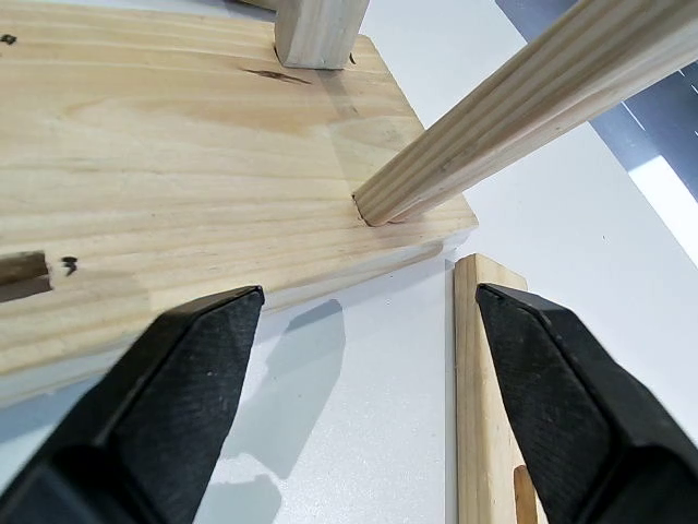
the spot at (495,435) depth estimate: 135 mm
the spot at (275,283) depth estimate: 120 mm
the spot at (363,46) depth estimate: 204 mm
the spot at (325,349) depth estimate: 144 mm
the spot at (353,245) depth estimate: 140 mm
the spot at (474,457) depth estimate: 136 mm
